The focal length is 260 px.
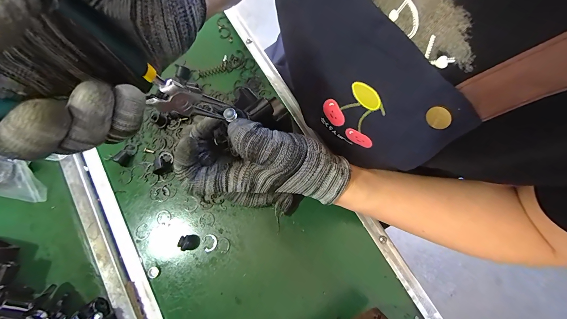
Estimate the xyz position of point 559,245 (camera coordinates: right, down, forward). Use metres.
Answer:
(0.225, 0.070, 0.210)

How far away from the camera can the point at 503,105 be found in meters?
0.14

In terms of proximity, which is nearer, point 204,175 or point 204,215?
point 204,175

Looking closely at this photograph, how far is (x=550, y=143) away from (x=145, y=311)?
389 millimetres

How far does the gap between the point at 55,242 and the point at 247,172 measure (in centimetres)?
27.1

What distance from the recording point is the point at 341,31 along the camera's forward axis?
0.18 m

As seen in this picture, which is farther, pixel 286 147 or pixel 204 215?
pixel 204 215

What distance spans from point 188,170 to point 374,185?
162 mm

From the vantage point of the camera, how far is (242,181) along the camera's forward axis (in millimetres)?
208

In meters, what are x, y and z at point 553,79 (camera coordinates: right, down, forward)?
(0.123, -0.037, 0.118)

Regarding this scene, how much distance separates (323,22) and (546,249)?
261mm

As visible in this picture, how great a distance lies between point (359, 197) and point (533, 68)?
142 millimetres

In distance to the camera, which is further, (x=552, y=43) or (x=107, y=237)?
(x=107, y=237)

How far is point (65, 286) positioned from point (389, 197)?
359mm

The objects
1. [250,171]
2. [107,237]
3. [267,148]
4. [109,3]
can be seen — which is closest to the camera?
[109,3]

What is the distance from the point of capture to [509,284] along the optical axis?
99.3 centimetres

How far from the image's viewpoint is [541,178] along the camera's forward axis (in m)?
0.17

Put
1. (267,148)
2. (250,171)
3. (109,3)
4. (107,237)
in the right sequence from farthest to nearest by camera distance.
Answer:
(107,237), (250,171), (267,148), (109,3)

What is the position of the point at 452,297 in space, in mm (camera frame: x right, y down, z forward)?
(611, 496, 931)

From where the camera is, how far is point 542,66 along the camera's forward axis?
11.9cm

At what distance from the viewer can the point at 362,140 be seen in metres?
0.22

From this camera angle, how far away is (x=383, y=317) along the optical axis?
233 millimetres

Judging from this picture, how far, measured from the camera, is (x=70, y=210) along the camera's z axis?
31.0cm
